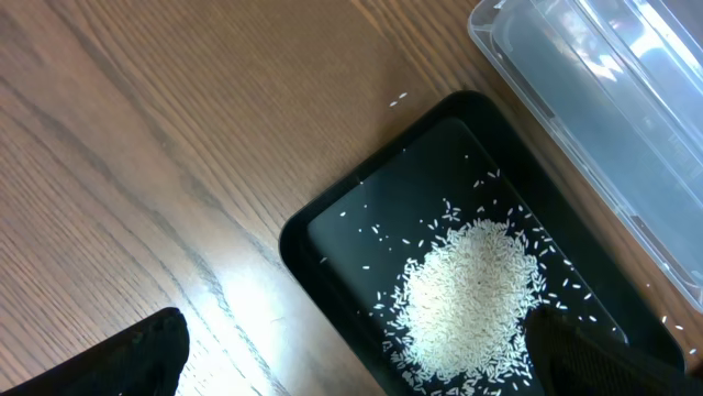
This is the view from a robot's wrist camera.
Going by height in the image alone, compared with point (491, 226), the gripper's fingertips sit lower.
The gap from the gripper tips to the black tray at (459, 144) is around 225 millimetres.
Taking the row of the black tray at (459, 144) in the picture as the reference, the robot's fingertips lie below it.
